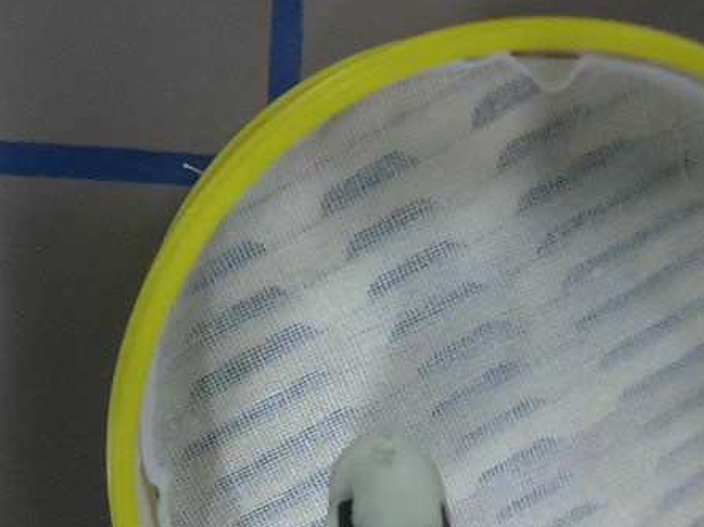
Operator: the spot at pixel x=113, y=427 vs the spot at pixel x=243, y=469, which is further away
Robot: The spot at pixel x=243, y=469.
Operator: the spot at pixel x=388, y=150 vs the spot at pixel x=698, y=443, which is further away
Robot: The spot at pixel x=698, y=443.
Operator: the spot at pixel x=541, y=386 vs the spot at pixel x=131, y=432, which is further away
Robot: The spot at pixel x=541, y=386.
